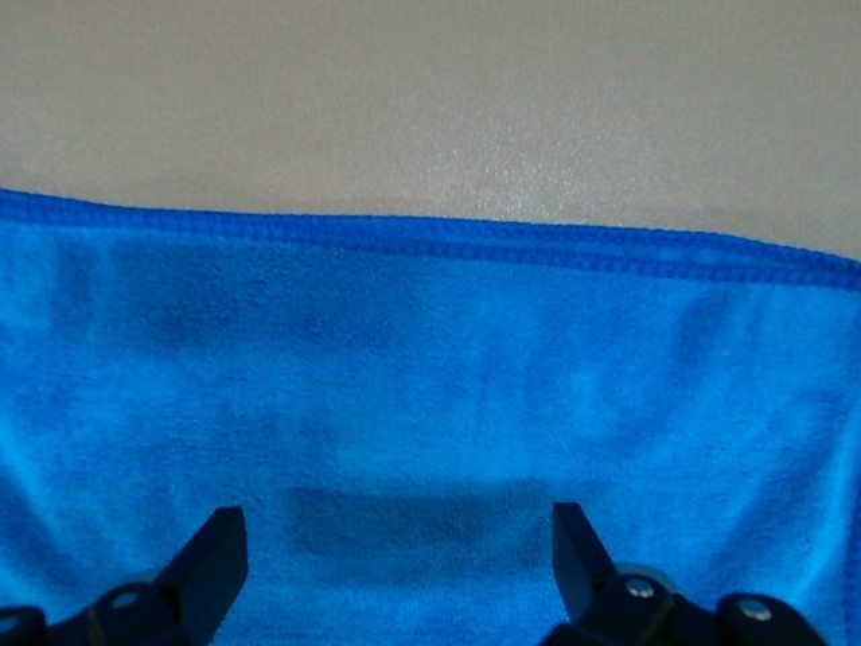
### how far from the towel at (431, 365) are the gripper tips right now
Approximately 5.1 cm.

